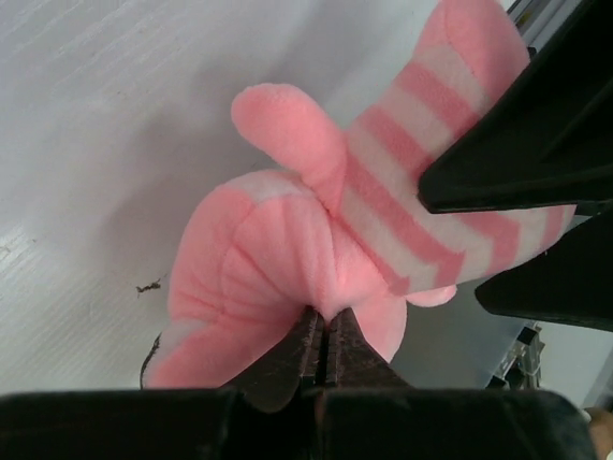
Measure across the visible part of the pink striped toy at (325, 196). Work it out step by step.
Actual size ≈ 11.1 cm
Edge pixels: (274, 85), (396, 349)
Size in the image = sqrt((396 - 274)^2 + (349 - 85)^2) = 291 px
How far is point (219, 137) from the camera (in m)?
0.214
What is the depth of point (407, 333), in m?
0.445
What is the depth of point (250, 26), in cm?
20.5
